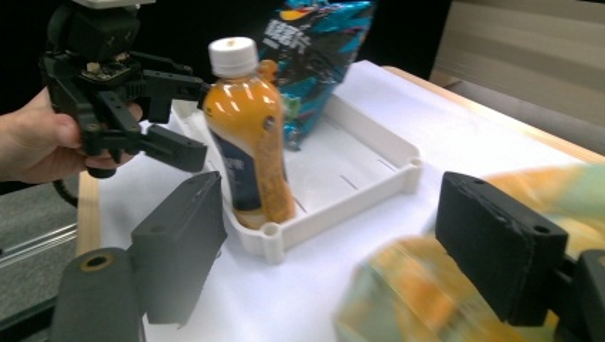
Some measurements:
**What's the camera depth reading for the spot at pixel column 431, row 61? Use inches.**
51.6

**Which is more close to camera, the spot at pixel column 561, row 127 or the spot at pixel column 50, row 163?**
spot at pixel column 50, row 163

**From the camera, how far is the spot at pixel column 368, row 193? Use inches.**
11.3

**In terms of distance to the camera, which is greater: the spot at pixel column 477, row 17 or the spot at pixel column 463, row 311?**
spot at pixel column 477, row 17

